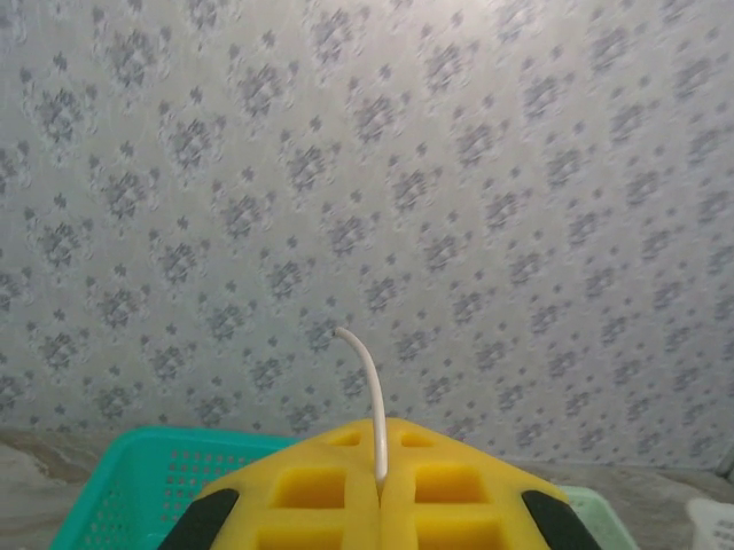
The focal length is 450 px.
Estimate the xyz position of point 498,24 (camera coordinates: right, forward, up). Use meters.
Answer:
(0.127, 0.450, 0.254)

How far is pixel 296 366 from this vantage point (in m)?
0.56

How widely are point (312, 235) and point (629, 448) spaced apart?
64.2cm

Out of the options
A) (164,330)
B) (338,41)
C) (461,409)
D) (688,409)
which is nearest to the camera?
(338,41)

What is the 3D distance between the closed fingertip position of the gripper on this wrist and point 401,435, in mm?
12

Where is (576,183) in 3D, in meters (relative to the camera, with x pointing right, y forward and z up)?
(0.243, 0.535, 0.110)

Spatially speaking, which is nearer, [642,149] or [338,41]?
[338,41]

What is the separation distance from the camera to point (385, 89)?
0.46m

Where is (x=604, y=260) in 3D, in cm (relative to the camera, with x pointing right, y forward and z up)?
(30.4, 58.5, 2.0)

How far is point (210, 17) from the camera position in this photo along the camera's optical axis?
40.5cm

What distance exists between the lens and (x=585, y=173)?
1.744ft

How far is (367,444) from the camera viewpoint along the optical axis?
0.08 m

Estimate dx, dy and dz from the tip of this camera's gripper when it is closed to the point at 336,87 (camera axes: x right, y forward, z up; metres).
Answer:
(-0.037, 0.354, 0.223)

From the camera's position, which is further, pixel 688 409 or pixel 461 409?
pixel 688 409

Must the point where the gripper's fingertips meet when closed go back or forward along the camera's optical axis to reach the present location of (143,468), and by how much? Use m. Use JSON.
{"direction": "forward", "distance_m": 0.324}

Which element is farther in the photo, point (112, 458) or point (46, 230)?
point (46, 230)

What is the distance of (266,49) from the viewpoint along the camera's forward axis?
1.388 feet

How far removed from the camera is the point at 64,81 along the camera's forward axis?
40.5 centimetres

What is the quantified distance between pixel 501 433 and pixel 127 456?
502 mm

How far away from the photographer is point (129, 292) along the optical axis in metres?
0.49

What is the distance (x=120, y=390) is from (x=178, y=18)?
0.41 meters

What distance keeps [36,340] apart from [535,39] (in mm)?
629

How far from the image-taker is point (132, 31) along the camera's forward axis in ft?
1.31

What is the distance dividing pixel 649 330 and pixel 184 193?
64.6cm

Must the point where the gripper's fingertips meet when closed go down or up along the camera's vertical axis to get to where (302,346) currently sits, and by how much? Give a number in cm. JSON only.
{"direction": "down", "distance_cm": 5.2}

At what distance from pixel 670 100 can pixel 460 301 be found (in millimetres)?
336

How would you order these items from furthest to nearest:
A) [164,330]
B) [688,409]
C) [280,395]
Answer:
[688,409]
[280,395]
[164,330]
